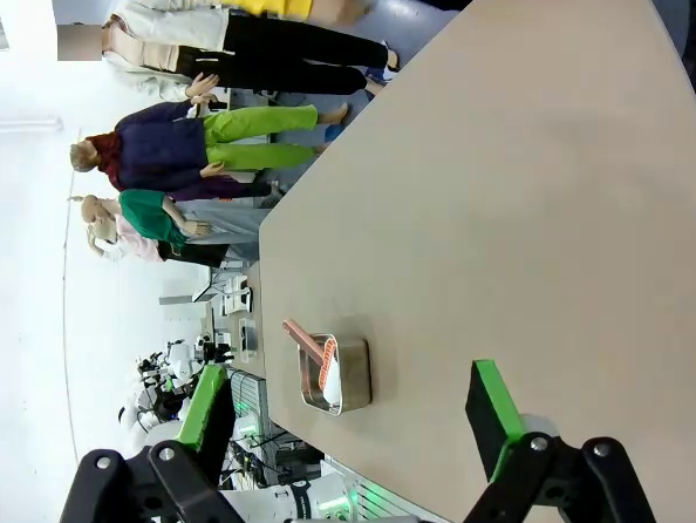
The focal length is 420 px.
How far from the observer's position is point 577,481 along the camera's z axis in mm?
84

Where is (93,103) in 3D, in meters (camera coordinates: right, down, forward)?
(-2.749, -1.698, 3.774)

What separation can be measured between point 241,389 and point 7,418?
2935 mm

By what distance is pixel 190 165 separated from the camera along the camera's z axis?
2.183 metres

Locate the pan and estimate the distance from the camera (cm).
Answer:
(334, 377), 65.5 cm

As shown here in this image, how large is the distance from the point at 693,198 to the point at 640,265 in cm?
6.6

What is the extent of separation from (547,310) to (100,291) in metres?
4.305

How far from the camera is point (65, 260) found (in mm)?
3617

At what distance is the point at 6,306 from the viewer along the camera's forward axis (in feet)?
10.590

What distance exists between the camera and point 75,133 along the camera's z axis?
12.531 feet

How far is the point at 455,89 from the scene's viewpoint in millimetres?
467

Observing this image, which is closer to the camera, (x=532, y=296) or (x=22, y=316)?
(x=532, y=296)

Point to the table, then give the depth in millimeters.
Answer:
(507,211), 394 millimeters

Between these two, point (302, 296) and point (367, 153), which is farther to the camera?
point (302, 296)

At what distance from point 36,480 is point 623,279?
4881 mm

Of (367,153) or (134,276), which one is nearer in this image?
(367,153)

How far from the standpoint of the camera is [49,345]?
11.187 ft

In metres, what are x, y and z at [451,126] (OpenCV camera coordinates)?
(0.122, -0.161, 0.475)

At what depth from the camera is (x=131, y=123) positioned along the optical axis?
1.997 m
